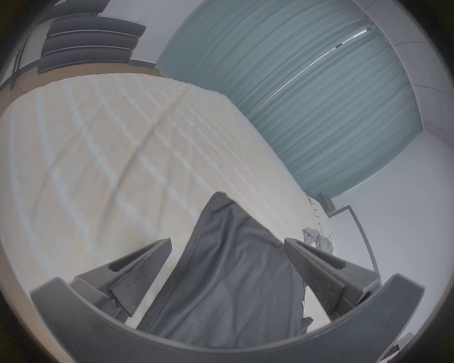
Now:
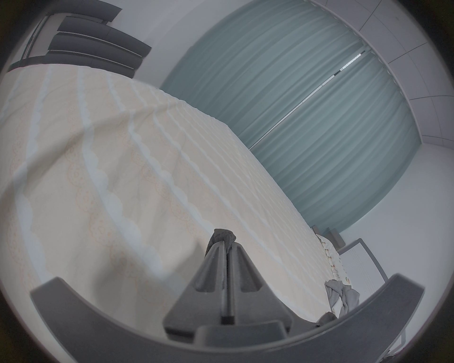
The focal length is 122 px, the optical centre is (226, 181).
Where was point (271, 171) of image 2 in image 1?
[269, 137]
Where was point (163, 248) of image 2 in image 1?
[196, 168]
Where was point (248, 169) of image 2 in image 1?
[242, 135]
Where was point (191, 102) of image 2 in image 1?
[191, 73]
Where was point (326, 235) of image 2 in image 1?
[318, 199]
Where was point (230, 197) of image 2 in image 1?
[225, 153]
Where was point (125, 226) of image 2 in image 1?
[182, 160]
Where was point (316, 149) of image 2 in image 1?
[312, 118]
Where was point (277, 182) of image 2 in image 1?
[275, 147]
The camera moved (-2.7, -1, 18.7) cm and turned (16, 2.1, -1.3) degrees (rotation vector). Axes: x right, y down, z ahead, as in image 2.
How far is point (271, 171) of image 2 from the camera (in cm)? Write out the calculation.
In image 1: (269, 137)
Lens distortion: small
With the camera's turn undone = (269, 137) rotated by (-16, -2.1, 1.3) degrees = (262, 174)
Disparity in x = 262 - 271 = -9 px, too small to triangulate
Depth by eye ≈ 132.4 cm
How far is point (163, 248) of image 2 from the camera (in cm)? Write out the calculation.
In image 1: (196, 168)
Lens distortion: too large to triangulate
Depth by eye ≈ 9.1 cm
